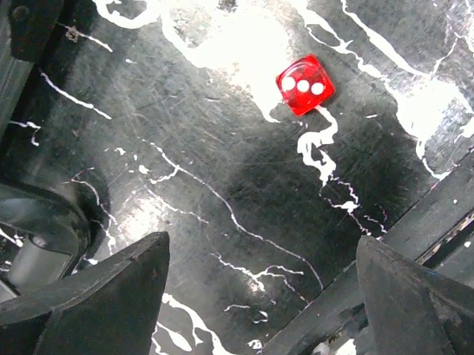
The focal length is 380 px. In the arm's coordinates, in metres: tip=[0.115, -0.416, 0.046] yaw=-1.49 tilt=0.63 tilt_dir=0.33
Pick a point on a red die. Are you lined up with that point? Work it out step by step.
Red die: pixel (302, 82)
Spot straight below the gripper: (271, 222)
Gap right in the picture ≈ 0.014 m
Gap up in the picture ≈ 0.062 m
Picture right, in the arm's axes = (cos(yaw), sin(yaw)) = (cos(-1.49), sin(-1.49)) = (0.081, -0.997)
Picture up, in the arm's axes = (-sin(yaw), cos(yaw)) = (0.997, 0.081)
Move = gap right × picture right + gap up × picture up = 0.014 × (0.081, -0.997) + 0.062 × (0.997, 0.081) = (0.063, -0.009) m
New position = tip + move = (0.115, -0.416) + (0.063, -0.009) = (0.178, -0.425) m
Distance to move = √(0.063² + (-0.009)²) = 0.064 m
Lined up (within 0.02 m)? 0.064 ≥ 0.02, so no
